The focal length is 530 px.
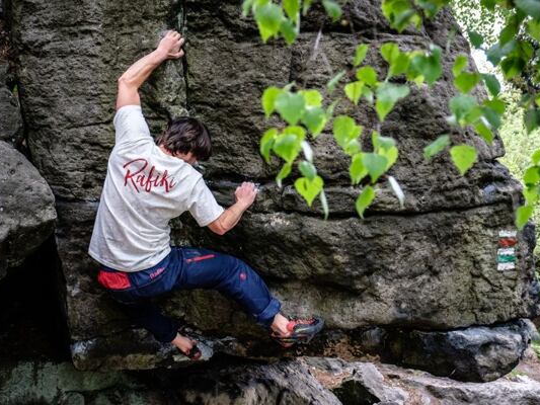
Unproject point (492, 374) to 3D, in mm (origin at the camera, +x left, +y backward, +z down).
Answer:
(-2005, -4758, 1545)

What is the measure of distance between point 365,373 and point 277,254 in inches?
161

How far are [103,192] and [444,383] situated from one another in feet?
20.6

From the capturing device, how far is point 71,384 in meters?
5.40

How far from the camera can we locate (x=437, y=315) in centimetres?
467

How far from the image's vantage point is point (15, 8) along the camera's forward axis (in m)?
4.32

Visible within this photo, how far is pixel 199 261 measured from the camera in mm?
4203

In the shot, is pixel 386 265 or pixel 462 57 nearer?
pixel 462 57

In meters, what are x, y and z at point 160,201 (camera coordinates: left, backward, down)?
(0.80, -3.91, 0.00)

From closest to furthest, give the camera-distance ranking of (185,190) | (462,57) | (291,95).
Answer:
1. (291,95)
2. (462,57)
3. (185,190)

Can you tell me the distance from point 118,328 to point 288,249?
65.6 inches

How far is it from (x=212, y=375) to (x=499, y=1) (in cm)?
471

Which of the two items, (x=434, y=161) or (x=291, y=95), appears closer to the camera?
(x=291, y=95)

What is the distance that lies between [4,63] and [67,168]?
38.5 inches

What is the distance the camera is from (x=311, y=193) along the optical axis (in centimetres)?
189

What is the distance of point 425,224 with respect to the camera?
453cm

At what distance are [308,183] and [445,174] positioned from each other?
292cm

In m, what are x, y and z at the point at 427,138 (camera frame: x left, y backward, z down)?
(-1.32, -4.45, -0.54)

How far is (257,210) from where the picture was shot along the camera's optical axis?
14.9 ft

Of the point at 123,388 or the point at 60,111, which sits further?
the point at 123,388

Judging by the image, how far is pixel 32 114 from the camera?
4427 millimetres

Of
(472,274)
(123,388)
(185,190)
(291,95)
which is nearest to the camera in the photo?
(291,95)

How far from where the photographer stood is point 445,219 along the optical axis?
4.56 meters
